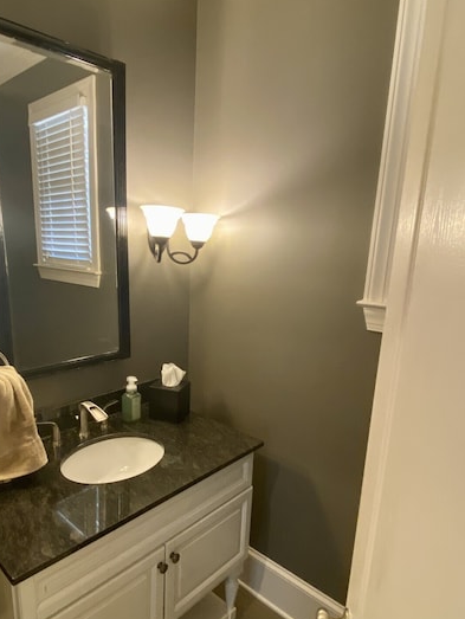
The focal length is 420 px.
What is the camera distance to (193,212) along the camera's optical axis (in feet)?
6.22

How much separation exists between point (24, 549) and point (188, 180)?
1528mm

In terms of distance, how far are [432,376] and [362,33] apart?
1.36 metres

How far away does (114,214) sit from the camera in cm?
159

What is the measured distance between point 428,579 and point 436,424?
5.6 inches

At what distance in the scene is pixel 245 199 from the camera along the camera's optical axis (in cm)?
174

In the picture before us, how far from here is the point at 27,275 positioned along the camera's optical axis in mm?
1347

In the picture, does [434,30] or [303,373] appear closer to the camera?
[434,30]

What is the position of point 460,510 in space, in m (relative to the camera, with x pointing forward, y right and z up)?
(0.36, 0.19, -0.17)

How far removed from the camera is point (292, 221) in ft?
5.35

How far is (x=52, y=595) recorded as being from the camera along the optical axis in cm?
93

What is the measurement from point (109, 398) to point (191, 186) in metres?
0.99

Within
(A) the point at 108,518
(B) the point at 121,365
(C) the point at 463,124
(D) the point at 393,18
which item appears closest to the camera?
(C) the point at 463,124

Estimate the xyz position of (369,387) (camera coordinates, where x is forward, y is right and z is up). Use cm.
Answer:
(150, 46, -28)

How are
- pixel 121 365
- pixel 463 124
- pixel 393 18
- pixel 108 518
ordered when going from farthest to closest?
pixel 121 365 → pixel 393 18 → pixel 108 518 → pixel 463 124

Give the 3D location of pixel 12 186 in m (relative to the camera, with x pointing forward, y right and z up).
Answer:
(1.29, -0.71, 0.39)

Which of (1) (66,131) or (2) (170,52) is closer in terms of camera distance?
(1) (66,131)

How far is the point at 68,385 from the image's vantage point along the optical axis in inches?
58.9

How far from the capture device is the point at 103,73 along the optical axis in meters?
1.51

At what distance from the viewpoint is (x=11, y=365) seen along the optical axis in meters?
1.29

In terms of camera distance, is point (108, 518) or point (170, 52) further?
point (170, 52)

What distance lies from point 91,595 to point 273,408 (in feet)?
3.16

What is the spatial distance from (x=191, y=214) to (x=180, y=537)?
116 cm
